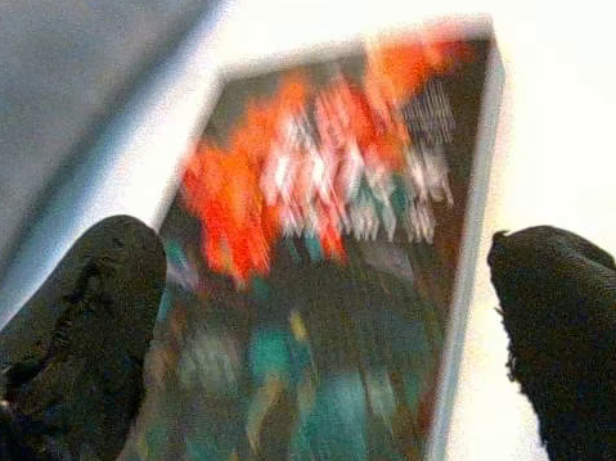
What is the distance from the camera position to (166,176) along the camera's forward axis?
27.7cm

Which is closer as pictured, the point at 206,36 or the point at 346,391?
the point at 346,391

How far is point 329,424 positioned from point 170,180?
0.511 ft

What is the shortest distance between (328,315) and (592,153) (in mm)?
109

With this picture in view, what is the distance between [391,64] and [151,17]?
0.561 ft

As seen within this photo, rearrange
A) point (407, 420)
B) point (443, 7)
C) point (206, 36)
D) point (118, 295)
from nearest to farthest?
point (118, 295) → point (407, 420) → point (443, 7) → point (206, 36)

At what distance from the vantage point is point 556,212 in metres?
0.182

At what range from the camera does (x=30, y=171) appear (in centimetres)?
28.5

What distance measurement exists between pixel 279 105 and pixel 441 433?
0.163m

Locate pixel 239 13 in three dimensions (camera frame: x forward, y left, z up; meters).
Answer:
(0.318, 0.043, 0.136)

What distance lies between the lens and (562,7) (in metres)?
0.218

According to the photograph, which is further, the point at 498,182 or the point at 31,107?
the point at 31,107

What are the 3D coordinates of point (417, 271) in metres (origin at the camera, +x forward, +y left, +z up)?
(0.183, -0.037, -0.014)

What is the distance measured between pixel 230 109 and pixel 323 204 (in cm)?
9.2

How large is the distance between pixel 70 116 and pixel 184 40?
0.088 meters

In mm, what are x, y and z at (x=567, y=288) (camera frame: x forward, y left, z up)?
(81, -39, -9)

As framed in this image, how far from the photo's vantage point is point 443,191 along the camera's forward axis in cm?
19.2

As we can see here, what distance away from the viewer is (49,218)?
30.4 cm

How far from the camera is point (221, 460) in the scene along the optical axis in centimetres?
18.8

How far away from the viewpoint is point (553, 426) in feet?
0.281

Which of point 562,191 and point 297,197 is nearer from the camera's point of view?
point 562,191

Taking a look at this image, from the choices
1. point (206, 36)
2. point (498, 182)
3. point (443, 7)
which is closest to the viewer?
point (498, 182)

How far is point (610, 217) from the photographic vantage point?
17.3 centimetres
